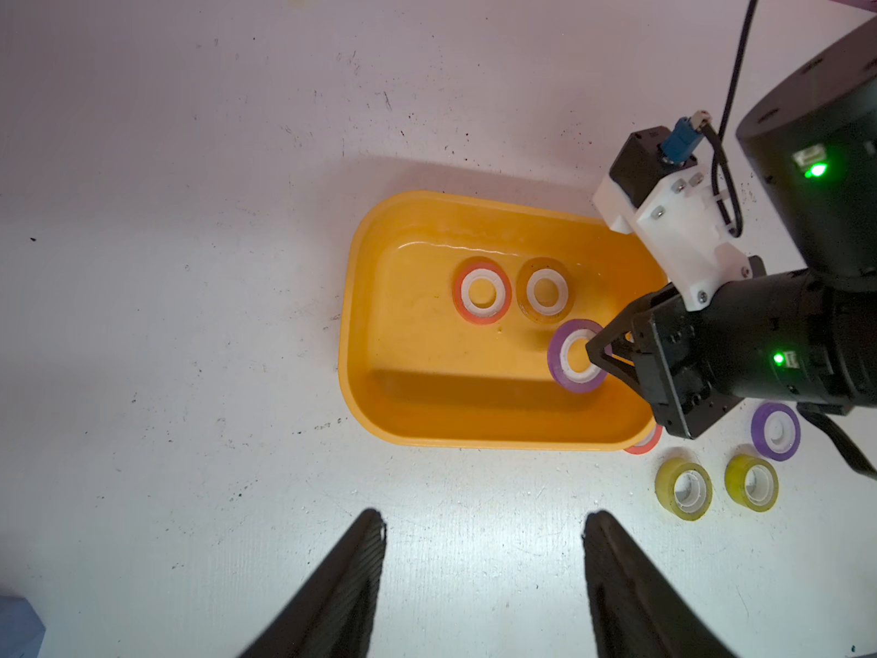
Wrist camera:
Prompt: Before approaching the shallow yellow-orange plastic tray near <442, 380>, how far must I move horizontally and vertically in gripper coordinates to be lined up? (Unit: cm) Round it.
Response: 3 centimetres to the left; 9 centimetres down.

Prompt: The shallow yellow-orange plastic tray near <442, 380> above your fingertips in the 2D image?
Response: Yes.

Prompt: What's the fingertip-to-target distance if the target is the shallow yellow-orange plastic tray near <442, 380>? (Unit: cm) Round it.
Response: Around 22 centimetres.

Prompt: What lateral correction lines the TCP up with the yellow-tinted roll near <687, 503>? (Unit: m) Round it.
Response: 0.19 metres to the right.

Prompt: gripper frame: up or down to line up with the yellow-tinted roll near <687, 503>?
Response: Down.

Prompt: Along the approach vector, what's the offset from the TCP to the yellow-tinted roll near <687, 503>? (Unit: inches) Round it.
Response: Around 7 inches.

